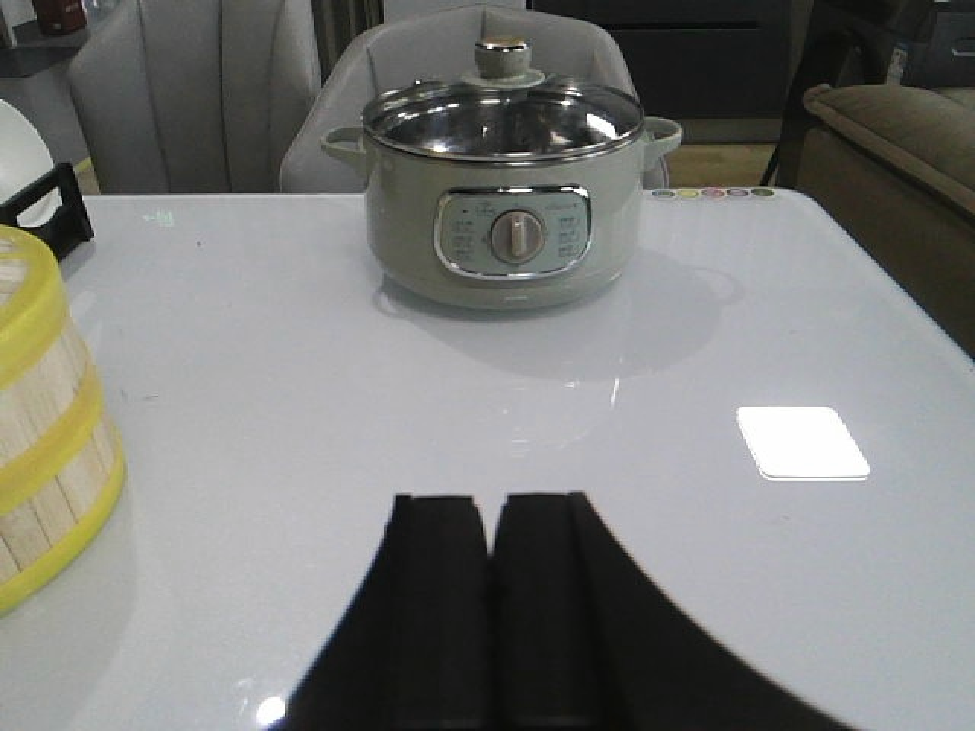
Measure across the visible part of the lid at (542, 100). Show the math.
Physical size ≈ 22.7 cm
Edges: (374, 100), (636, 100)
Size in pixels = 636 − 374 = 262 px
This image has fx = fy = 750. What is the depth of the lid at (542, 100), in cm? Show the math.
Depth = focal length × physical size / size in pixels = 750 × 22.7 / 262 = 65.0 cm
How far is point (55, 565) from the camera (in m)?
0.402
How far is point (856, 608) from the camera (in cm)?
38.5
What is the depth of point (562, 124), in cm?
58.9
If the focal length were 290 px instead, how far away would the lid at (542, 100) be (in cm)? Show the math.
Depth = focal length × physical size / size in pixels = 290 × 22.7 / 262 = 25.1 cm
